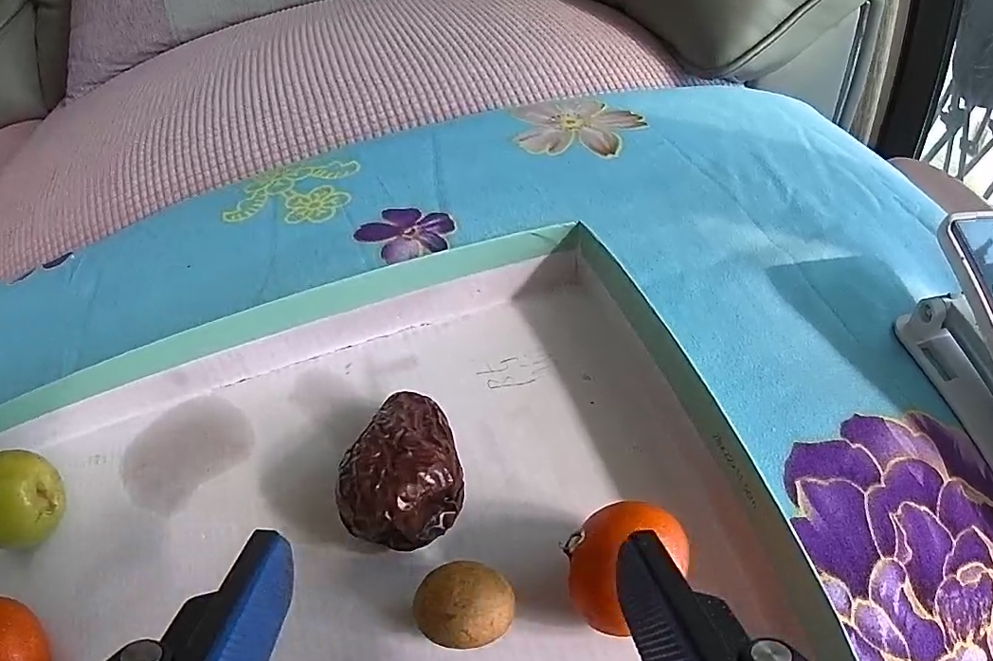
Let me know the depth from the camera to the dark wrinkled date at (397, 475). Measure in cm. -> 15.7
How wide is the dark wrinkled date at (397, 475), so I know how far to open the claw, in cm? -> 3.7
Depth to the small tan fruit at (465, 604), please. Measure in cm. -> 14.3
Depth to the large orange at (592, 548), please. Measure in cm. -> 14.1
